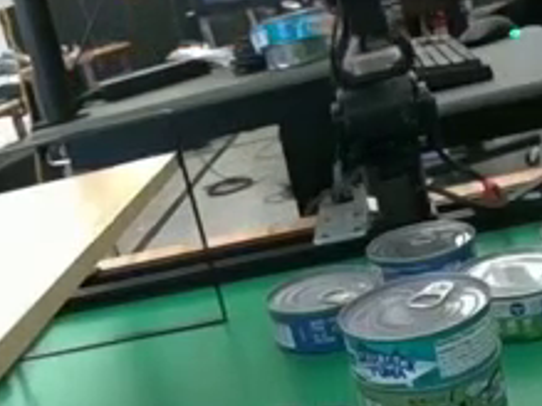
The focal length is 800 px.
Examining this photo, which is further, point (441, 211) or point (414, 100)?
point (441, 211)

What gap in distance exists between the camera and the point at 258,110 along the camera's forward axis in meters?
1.072

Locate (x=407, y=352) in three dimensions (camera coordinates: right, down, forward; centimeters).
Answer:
(7.1, 7.8, 41.5)

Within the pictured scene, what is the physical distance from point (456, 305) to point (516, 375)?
7.4 cm

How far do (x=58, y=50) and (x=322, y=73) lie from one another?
15.47 inches

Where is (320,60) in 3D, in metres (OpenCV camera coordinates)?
(0.064, -0.183, 1.083)

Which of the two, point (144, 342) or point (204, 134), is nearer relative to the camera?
point (144, 342)

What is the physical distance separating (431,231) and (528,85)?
43.2 centimetres

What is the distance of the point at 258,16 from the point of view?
1170 millimetres

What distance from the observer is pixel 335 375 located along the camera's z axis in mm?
528

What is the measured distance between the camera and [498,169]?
3.241ft

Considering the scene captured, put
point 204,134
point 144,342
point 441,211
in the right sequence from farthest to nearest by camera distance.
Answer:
1. point 204,134
2. point 441,211
3. point 144,342

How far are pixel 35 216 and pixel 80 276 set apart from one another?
0.150 meters

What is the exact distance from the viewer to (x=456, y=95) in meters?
1.069

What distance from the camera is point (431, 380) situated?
0.416m

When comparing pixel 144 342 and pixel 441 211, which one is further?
pixel 441 211

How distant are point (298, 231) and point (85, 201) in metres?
0.325

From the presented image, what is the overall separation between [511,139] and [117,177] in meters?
0.601

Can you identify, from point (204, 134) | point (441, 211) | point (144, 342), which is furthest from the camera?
point (204, 134)

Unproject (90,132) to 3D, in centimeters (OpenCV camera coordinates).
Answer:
(-24.9, -9.5, 111.4)

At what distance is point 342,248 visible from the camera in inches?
29.73

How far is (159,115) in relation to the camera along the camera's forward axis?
43.00 inches

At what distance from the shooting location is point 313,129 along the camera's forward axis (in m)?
1.094
